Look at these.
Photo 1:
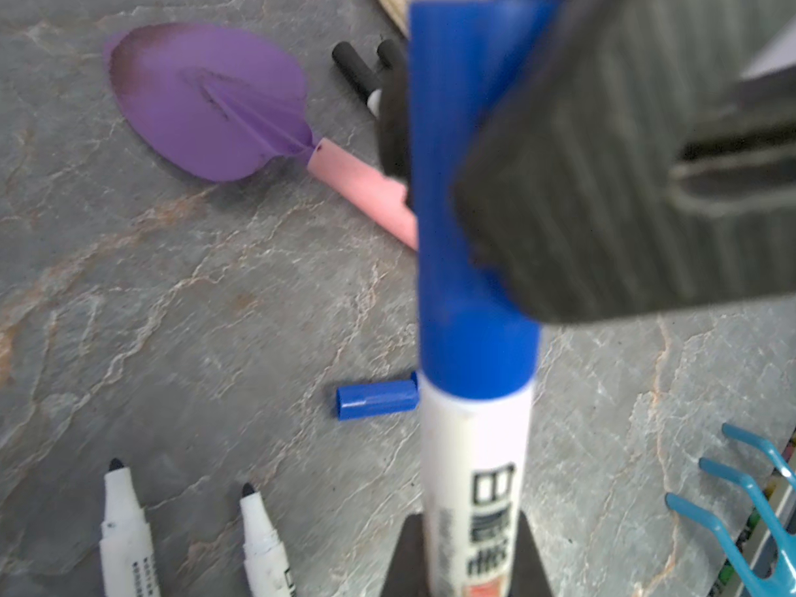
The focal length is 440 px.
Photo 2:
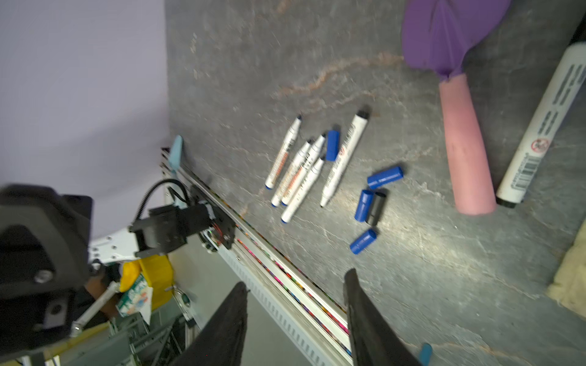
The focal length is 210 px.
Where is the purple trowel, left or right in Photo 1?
Left.

